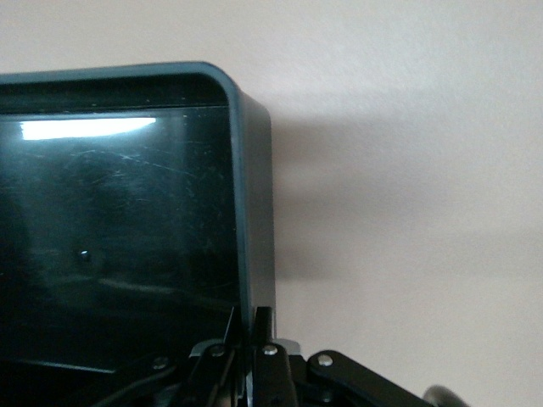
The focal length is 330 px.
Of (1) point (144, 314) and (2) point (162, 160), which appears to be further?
(1) point (144, 314)

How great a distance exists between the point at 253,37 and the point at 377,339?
23.4 cm

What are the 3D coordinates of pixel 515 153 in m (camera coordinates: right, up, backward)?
(0.153, 0.033, -0.206)

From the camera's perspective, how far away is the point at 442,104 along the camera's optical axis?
20.3 centimetres

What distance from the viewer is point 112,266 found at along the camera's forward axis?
231 millimetres

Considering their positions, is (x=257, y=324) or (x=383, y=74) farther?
(x=383, y=74)

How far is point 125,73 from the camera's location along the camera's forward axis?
0.105 metres

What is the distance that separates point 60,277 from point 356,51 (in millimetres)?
258

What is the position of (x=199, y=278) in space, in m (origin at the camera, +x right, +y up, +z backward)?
(-0.050, -0.050, -0.223)

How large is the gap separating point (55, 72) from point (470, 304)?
27.9 centimetres

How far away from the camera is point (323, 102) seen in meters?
0.210

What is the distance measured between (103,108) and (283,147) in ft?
0.372

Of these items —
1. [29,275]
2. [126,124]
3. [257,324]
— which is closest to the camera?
[257,324]

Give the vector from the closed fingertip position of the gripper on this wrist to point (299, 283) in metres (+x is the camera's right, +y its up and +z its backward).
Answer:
(0.031, 0.000, -0.085)

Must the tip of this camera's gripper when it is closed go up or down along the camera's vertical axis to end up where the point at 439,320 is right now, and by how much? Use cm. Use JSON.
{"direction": "down", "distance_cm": 2.7}

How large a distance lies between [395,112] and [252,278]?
0.144 meters

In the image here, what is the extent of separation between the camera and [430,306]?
0.792 feet

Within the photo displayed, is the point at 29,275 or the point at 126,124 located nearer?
the point at 126,124

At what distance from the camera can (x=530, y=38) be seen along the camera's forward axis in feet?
0.617

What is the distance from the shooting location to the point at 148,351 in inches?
9.58

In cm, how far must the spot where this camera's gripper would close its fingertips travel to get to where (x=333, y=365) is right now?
6.6

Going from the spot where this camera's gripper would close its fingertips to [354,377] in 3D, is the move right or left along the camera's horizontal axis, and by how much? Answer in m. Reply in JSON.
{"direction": "right", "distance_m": 0.035}

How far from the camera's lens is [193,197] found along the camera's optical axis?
0.209 metres

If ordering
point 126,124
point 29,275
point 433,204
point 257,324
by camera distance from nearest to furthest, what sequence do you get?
1. point 257,324
2. point 126,124
3. point 433,204
4. point 29,275

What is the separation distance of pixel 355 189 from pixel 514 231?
11.1 cm

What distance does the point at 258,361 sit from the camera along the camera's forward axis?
0.112 m

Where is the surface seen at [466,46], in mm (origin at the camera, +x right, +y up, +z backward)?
(114, 94, -193)
